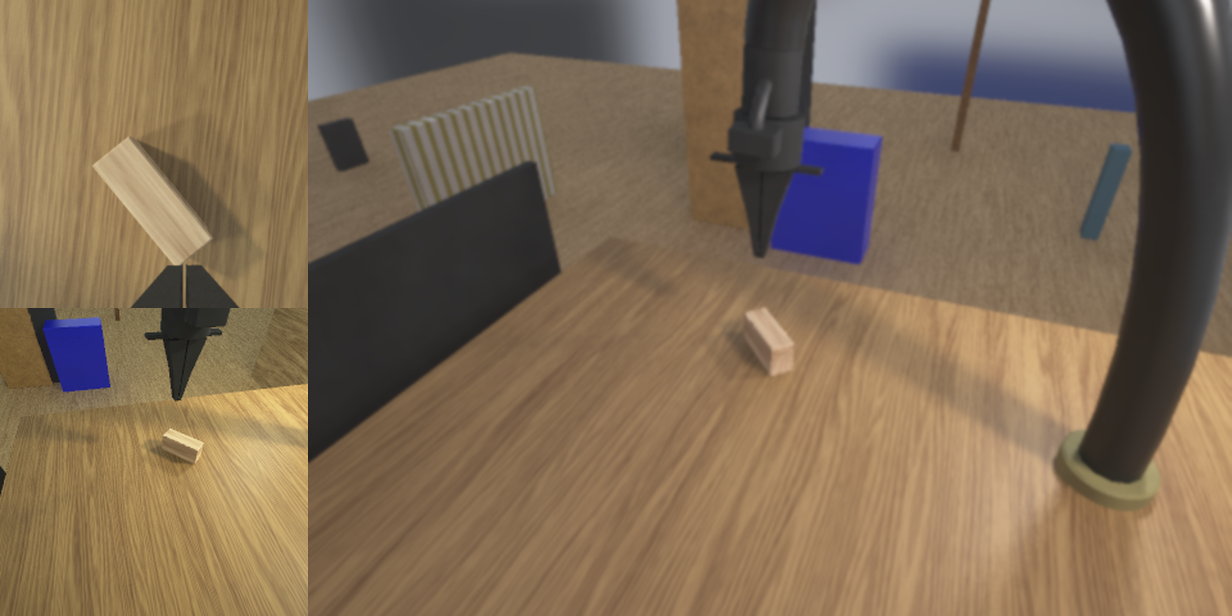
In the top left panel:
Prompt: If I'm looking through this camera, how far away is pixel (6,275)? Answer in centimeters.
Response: It's roughly 27.6 cm from the lens.

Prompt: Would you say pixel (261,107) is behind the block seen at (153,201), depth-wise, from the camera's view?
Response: Yes.

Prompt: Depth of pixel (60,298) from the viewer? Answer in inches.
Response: Estimated at 10.8 in.

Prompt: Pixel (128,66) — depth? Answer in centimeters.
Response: I'd estimate 27.3 cm.

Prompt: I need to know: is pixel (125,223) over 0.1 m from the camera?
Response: Yes.

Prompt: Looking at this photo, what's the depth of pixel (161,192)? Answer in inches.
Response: That's 9.0 in.

